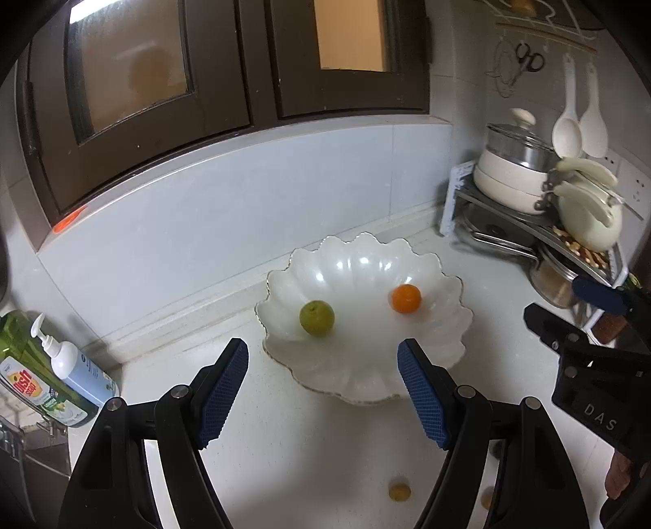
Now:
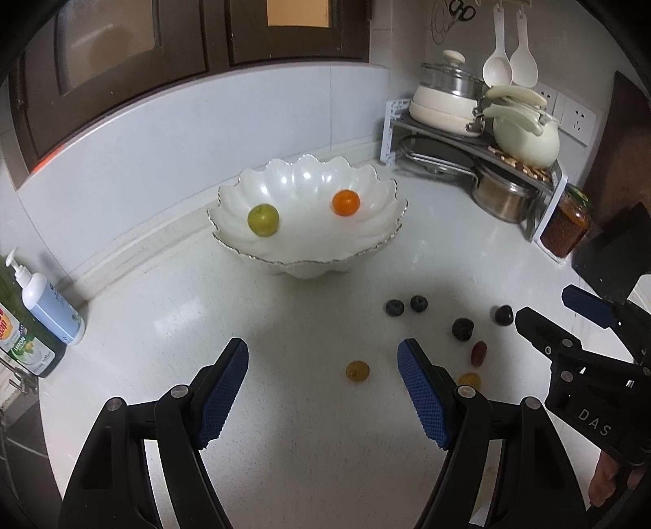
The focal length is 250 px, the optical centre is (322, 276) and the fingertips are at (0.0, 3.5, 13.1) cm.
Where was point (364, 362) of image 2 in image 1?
[407, 485]
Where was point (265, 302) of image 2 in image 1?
[315, 416]
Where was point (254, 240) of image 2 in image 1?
[305, 341]
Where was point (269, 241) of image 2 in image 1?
[322, 343]
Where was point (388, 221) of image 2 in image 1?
[450, 330]
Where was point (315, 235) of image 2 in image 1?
[371, 339]
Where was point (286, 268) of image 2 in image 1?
[340, 390]
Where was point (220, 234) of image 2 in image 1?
[271, 343]
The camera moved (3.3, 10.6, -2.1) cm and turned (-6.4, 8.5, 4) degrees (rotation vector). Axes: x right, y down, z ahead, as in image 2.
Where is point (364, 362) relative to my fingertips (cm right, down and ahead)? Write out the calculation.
Match in image 1: (407, 485)
Lens distortion: too large to triangulate
Estimated depth ≈ 25.4 cm
Right of the camera ≈ 4.5 cm
Down from the camera ≈ 9.2 cm
From the fingertips = (right, down, depth) - fingertips = (4.5, 9.2, 25.4) - (0.0, 3.5, 13.1) = (4.5, 5.7, 12.3) cm
If I closed now, would that point be between the fingertips? no
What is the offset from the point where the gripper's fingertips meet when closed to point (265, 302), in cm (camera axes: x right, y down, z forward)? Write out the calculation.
Match in image 1: (315, 416)
Lens distortion: too large to triangulate
Estimated depth ≈ 30.7 cm
Right of the camera ≈ -7.2 cm
Down from the camera ≈ 3.2 cm
From the fingertips = (right, down, depth) - fingertips = (-7.2, 3.2, 30.7) - (0.0, 3.5, 13.1) = (-7.2, -0.3, 17.6) cm
If I closed now, would that point be between the fingertips? no
